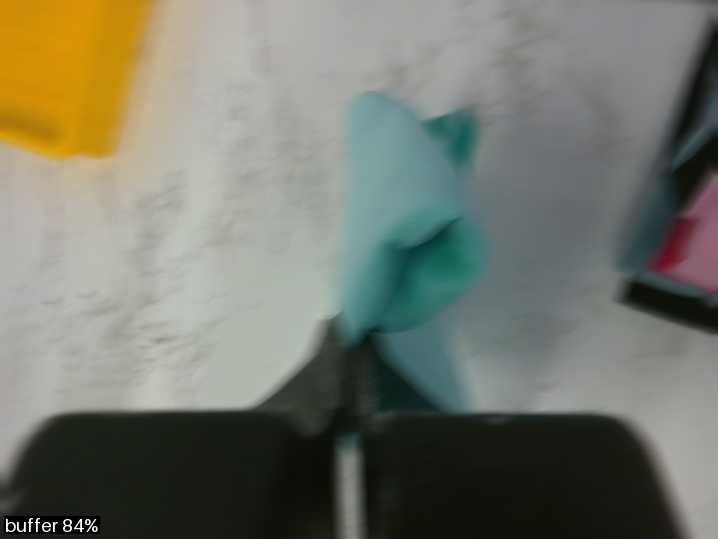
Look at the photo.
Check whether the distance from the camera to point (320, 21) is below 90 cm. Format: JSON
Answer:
{"answer": true}
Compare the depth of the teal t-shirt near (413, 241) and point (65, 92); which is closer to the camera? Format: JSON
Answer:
{"answer": "teal t-shirt near (413, 241)"}
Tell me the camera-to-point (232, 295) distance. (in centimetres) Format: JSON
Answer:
{"answer_cm": 45.3}
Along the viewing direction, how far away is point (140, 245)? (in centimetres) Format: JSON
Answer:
{"answer_cm": 49.9}
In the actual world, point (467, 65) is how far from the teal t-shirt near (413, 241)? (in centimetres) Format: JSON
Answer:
{"answer_cm": 31.3}
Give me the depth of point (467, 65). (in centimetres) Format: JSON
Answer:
{"answer_cm": 37.4}
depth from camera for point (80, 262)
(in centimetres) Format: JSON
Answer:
{"answer_cm": 53.4}
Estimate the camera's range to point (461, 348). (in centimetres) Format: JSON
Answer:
{"answer_cm": 37.1}
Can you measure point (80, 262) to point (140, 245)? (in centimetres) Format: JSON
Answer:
{"answer_cm": 10.1}
